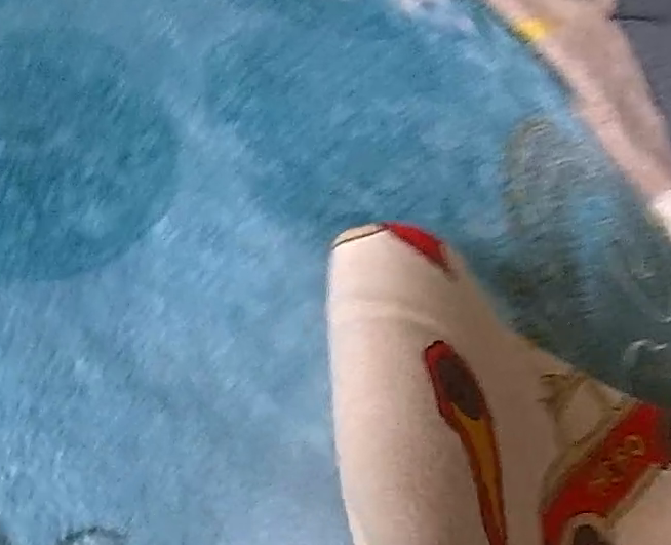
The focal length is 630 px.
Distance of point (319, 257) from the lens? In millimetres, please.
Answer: It's about 198 millimetres away.
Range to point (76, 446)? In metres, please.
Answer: Point (76, 446) sits about 0.13 metres away.
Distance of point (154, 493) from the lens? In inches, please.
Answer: About 5 inches from the camera.
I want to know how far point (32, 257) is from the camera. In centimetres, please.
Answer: Maybe 15 centimetres.
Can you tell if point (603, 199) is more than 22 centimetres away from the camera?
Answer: Yes.
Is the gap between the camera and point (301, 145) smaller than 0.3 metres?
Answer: Yes.
